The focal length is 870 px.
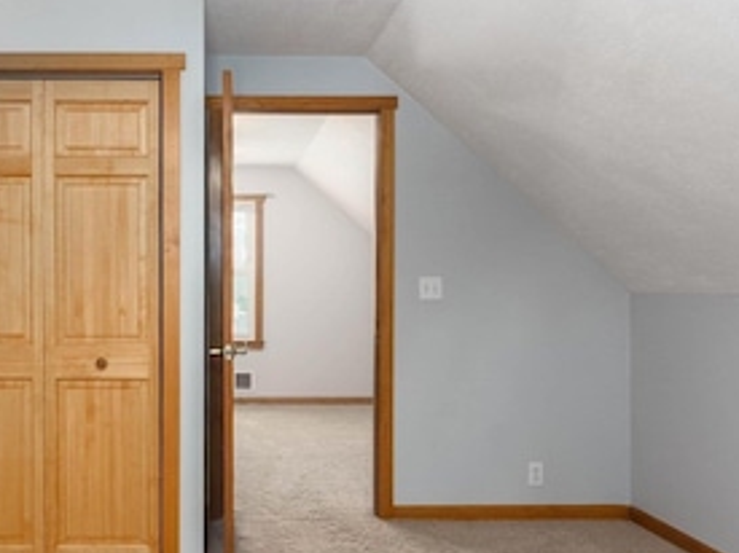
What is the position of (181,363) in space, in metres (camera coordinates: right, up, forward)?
(-0.75, -0.35, 3.35)

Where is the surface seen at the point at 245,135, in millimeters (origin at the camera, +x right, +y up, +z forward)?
(-1087, 1214, 7463)

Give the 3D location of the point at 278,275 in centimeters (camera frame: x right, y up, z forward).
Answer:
(-96, 1, 886)

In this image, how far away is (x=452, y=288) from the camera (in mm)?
4571

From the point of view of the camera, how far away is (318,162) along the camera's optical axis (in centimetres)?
836

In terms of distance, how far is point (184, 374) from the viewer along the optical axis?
11.0ft

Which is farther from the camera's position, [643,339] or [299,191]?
[299,191]

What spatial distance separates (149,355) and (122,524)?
0.69 meters

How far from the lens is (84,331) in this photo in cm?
332

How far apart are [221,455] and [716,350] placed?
6.96ft

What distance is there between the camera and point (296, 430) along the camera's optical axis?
714 cm

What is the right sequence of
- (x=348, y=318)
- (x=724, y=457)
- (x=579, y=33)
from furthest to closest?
1. (x=348, y=318)
2. (x=724, y=457)
3. (x=579, y=33)

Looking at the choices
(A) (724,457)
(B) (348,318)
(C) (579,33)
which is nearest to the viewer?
(C) (579,33)

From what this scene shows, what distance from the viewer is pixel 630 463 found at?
183 inches

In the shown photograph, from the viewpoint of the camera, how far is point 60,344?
329 cm

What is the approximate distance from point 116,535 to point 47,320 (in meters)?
0.91

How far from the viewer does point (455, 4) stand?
11.0 ft

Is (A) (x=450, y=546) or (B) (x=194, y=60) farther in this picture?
(A) (x=450, y=546)

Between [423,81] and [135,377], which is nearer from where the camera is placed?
[135,377]

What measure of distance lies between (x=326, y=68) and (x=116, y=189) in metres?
1.51

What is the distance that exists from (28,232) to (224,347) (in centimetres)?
91

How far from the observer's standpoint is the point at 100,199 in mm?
3334

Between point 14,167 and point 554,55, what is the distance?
2029mm
